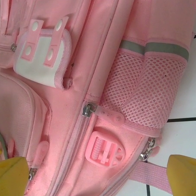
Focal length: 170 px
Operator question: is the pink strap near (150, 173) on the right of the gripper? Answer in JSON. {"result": true}
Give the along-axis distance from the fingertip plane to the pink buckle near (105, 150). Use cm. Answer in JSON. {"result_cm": 6.9}
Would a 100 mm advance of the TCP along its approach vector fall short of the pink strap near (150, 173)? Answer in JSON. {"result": false}
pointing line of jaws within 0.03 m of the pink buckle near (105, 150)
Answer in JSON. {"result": false}
